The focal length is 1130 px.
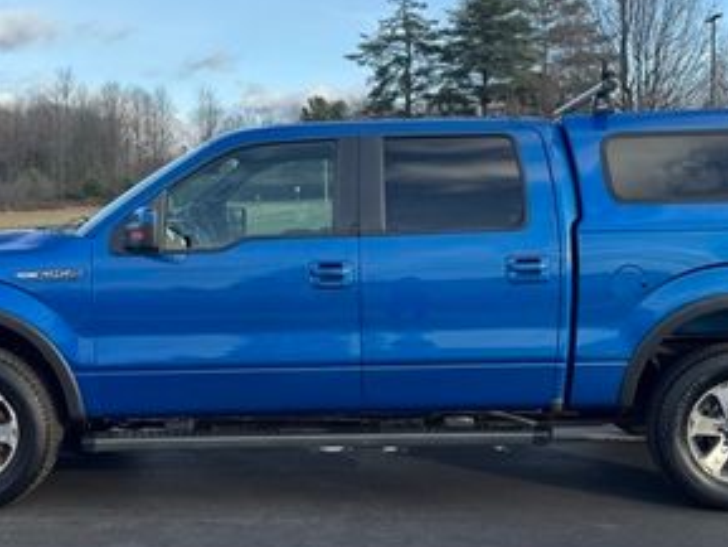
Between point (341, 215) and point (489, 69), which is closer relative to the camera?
point (341, 215)

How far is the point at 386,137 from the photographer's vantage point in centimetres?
608

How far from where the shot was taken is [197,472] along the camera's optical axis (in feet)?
22.5

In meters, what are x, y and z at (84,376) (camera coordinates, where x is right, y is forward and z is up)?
(-1.44, 5.88, -0.53)

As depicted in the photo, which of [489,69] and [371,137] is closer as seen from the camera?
[371,137]

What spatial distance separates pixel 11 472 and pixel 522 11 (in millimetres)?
17346

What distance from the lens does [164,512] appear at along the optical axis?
19.6ft

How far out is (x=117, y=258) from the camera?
5.89 metres

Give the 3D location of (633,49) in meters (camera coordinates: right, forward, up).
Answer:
(3.78, 15.79, 3.14)

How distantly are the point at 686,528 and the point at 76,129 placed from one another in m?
48.5

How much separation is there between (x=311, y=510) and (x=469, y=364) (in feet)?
3.78

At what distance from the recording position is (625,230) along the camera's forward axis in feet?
19.1

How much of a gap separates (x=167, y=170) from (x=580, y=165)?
220cm

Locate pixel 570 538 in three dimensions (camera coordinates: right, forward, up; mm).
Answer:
(997, 5393, -1276)

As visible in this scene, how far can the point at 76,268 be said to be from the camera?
19.3ft

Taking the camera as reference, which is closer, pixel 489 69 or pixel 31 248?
pixel 31 248

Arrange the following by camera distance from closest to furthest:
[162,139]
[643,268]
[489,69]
1. [643,268]
2. [489,69]
3. [162,139]

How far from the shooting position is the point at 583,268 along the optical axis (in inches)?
228

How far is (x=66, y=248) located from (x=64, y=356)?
56cm

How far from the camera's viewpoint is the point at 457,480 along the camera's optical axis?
659 cm

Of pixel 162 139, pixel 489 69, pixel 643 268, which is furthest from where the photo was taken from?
pixel 162 139

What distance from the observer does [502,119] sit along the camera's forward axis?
20.6 feet

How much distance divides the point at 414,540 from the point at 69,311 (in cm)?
212
